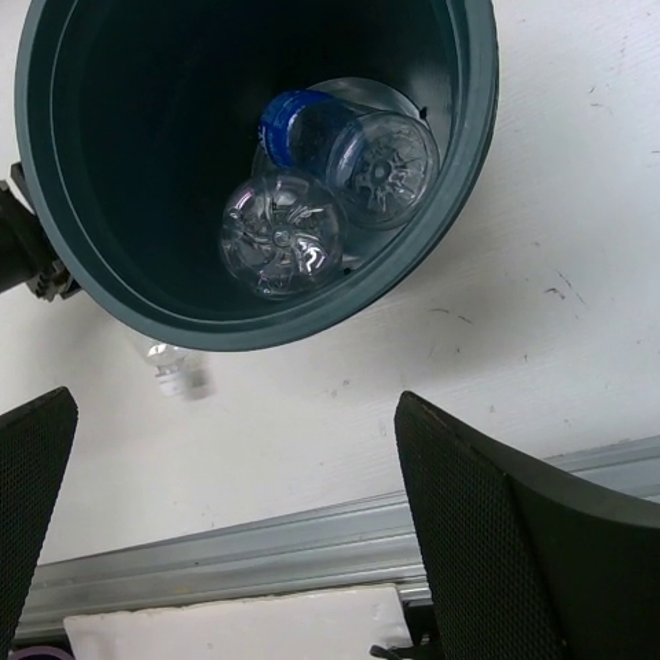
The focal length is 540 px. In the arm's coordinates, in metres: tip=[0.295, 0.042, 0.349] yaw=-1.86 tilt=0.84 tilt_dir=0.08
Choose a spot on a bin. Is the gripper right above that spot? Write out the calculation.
Bin: pixel (228, 323)
Where the gripper would land: (397, 314)
Gap right in the picture ≈ -0.048 m
Gap up in the picture ≈ 0.010 m
Picture right, in the arm's axes = (cos(yaw), sin(yaw)) = (cos(-1.86), sin(-1.86)) = (-0.285, -0.958)
Picture up, in the arm's axes = (-sin(yaw), cos(yaw)) = (0.958, -0.285)
Move = gap right × picture right + gap up × picture up = -0.048 × (-0.285, -0.958) + 0.010 × (0.958, -0.285) = (0.023, 0.043) m
Target = tip + move = (0.295, 0.042) + (0.023, 0.043) = (0.318, 0.085) m
Distance to move = √(0.023² + 0.043²) = 0.049 m
Lined up (within 0.02 m)? 0.049 ≥ 0.02, so no
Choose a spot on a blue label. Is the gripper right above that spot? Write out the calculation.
Blue label: pixel (285, 125)
Where the gripper would land: (397, 314)
Gap right in the picture ≈ -0.063 m
Gap up in the picture ≈ 0.132 m
Picture right, in the arm's axes = (cos(yaw), sin(yaw)) = (cos(-1.86), sin(-1.86)) = (-0.285, -0.958)
Picture up, in the arm's axes = (-sin(yaw), cos(yaw)) = (0.958, -0.285)
Move = gap right × picture right + gap up × picture up = -0.063 × (-0.285, -0.958) + 0.132 × (0.958, -0.285) = (0.144, 0.023) m
Target = tip + move = (0.295, 0.042) + (0.144, 0.023) = (0.439, 0.065) m
Distance to move = √(0.144² + 0.023²) = 0.146 m
Lined up (within 0.02 m)? 0.146 ≥ 0.02, so no
